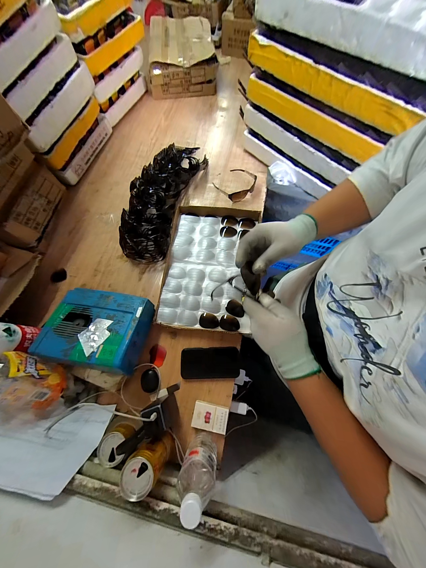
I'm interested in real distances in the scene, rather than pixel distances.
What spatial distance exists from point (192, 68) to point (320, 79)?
0.715 meters

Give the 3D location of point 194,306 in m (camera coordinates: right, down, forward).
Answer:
(-0.059, 0.070, 0.594)

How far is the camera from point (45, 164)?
2.238ft

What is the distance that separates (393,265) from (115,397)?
0.679 metres

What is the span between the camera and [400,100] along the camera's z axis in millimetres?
435

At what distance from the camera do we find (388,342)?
214 mm

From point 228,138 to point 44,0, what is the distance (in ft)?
2.093

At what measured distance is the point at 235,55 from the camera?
109.5cm

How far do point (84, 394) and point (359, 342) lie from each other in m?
0.653

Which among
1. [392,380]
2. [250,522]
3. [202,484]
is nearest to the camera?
[392,380]

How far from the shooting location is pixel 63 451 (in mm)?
400

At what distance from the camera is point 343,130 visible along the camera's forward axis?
539mm

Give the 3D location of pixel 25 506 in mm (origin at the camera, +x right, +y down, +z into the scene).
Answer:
(-308, 367, 314)

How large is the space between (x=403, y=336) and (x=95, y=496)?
550mm

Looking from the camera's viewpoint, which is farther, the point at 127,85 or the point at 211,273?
the point at 127,85

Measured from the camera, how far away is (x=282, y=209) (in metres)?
0.838

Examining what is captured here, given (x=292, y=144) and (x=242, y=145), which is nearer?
(x=292, y=144)

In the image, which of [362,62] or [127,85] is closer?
[362,62]

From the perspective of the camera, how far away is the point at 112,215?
0.741m

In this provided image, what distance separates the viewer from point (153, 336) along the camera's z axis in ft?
1.905

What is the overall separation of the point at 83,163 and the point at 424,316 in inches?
42.92

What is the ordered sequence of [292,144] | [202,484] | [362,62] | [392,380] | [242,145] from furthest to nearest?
[242,145]
[292,144]
[362,62]
[202,484]
[392,380]

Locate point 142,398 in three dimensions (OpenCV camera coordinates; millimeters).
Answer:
(-195, 319, 528)
